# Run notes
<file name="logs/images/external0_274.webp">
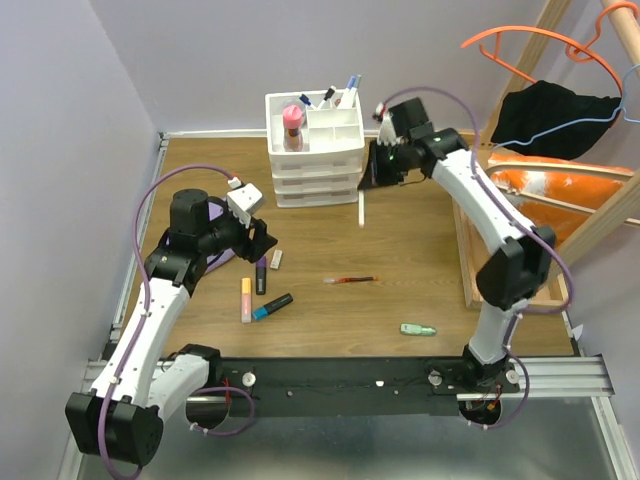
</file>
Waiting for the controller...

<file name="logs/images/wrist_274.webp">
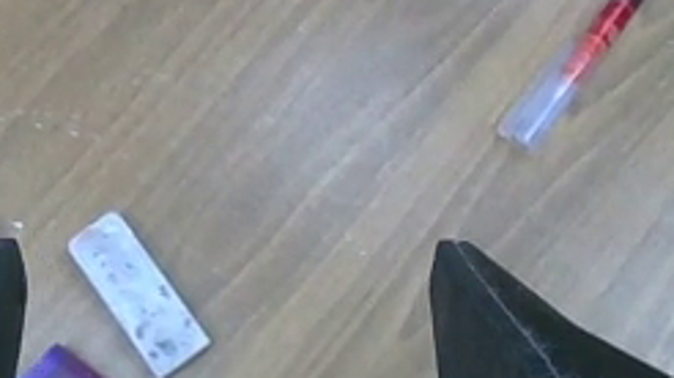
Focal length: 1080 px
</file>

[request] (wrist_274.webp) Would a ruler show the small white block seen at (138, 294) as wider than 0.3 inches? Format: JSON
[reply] {"estimate": true}
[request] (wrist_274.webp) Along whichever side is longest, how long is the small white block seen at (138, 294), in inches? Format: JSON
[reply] {"estimate_in": 2.2}
